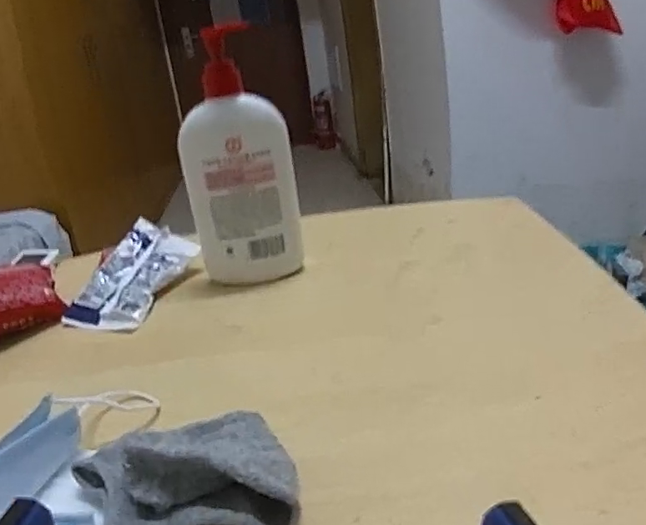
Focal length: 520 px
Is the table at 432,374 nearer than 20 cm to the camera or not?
No.
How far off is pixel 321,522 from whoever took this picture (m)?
Approximately 0.199 m.
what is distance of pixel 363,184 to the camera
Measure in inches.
Pixel 363,184 sits about 119.2 in away.
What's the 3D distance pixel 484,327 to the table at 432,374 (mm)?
Roughly 61 mm in a straight line.
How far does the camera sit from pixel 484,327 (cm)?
Somewhere near 32.2 cm.
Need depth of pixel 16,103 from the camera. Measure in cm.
Somewhere near 140.2 cm.
